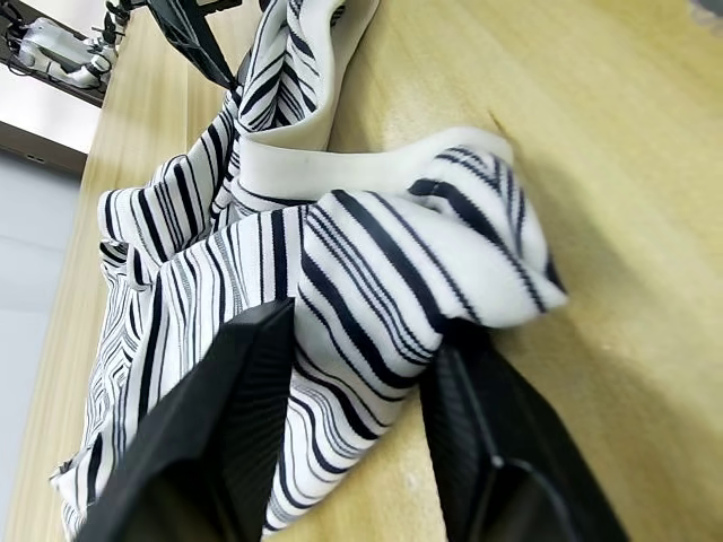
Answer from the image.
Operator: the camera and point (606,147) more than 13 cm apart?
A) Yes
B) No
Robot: B
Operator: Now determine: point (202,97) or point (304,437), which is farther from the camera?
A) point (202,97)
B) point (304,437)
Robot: A
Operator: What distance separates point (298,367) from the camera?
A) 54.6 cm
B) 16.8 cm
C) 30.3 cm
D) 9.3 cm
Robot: D
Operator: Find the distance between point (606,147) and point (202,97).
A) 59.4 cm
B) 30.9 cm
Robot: B
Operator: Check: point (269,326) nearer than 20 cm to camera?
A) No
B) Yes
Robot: B
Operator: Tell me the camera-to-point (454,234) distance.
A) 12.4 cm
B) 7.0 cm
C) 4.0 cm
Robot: B
